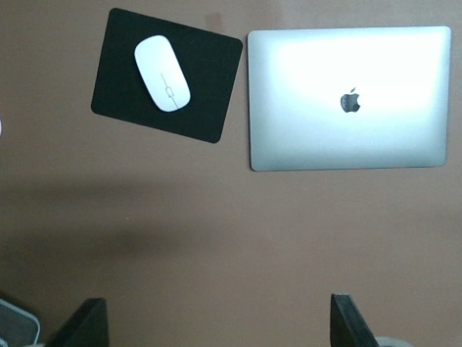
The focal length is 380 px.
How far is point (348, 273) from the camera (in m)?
0.620
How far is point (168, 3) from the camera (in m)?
0.560
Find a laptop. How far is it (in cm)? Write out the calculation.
Pixel: (343, 98)
Opposite edges: (250, 101), (447, 96)
Size in the image = sqrt((447 - 250)^2 + (101 - 96)^2) = 197 px
Physical size ≈ 30.0 cm
Distance = focal length * physical size / size in the image = 380 * 30.0 / 197 = 57.9 cm
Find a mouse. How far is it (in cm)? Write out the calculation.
Pixel: (156, 58)
Opposite edges: (147, 38), (176, 109)
Size in the image = sqrt((176 - 147)^2 + (109 - 38)^2) = 77 px
Physical size ≈ 11.1 cm
Distance = focal length * physical size / size in the image = 380 * 11.1 / 77 = 54.8 cm
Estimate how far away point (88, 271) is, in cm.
62.1
